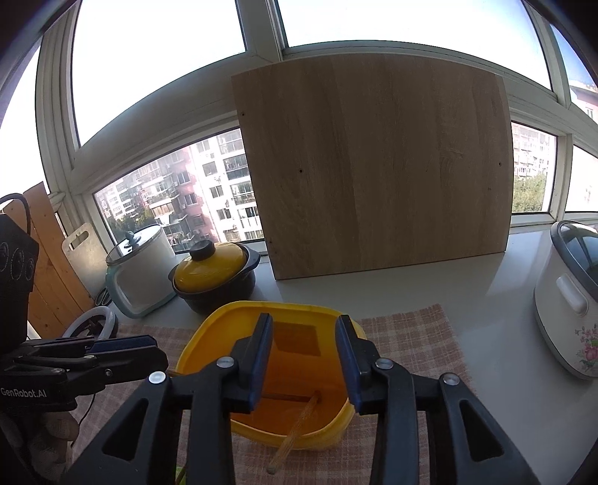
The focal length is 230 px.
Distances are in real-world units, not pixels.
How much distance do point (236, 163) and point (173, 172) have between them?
0.178 m

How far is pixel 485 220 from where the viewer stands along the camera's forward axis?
366 mm

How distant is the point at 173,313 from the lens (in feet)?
1.425

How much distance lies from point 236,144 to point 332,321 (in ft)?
1.457

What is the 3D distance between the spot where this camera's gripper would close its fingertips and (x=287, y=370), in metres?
0.160

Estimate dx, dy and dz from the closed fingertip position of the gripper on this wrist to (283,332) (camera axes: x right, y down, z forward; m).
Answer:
(-0.018, 0.037, 0.092)

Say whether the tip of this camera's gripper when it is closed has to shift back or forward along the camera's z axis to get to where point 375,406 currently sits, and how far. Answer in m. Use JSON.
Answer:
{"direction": "back", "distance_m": 0.066}

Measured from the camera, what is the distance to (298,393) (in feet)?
0.827

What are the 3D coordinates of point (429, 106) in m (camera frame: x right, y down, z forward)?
(0.224, -0.266, 0.288)

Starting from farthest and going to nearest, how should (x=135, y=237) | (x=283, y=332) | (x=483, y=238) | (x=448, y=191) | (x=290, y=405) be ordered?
(x=135, y=237) > (x=483, y=238) > (x=448, y=191) > (x=290, y=405) > (x=283, y=332)

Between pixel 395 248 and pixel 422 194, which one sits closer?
pixel 422 194

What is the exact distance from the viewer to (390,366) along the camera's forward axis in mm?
74

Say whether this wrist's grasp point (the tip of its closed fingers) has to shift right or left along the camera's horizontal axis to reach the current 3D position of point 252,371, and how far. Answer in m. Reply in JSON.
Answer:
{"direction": "left", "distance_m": 0.019}

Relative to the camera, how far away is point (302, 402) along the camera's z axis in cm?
24.3

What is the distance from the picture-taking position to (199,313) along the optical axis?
41.3 centimetres

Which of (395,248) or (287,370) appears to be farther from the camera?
(395,248)

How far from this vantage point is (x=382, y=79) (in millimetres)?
278

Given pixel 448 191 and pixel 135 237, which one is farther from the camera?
pixel 135 237

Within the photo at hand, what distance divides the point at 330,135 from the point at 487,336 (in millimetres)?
410

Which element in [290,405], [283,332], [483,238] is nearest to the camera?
[283,332]

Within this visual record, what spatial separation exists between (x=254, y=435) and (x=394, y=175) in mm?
402

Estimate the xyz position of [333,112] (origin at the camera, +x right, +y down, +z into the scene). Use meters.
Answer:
(0.053, -0.241, 0.317)

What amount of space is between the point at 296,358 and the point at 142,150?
0.537 metres

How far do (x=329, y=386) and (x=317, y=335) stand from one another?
95mm

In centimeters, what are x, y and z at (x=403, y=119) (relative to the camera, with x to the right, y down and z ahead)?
(17.3, -23.6, 30.8)

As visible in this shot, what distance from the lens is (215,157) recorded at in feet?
1.559

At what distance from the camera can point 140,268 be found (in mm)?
400
